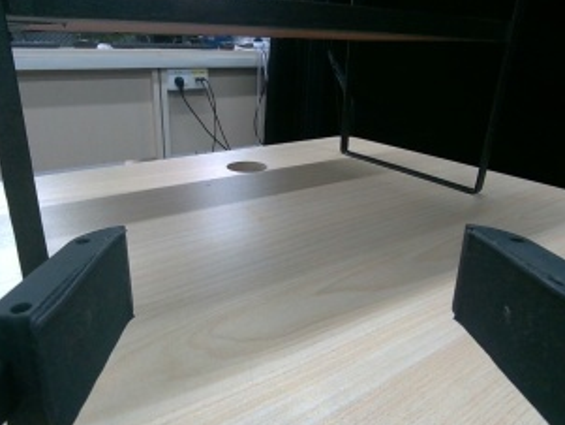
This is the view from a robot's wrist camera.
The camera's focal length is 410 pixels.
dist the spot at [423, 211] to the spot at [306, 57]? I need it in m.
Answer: approx. 0.891 m
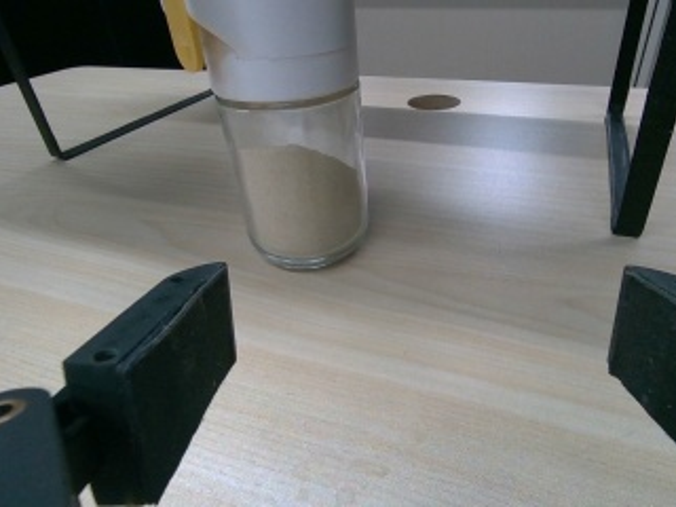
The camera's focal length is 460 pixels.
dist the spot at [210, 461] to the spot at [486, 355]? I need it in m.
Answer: approx. 0.132 m
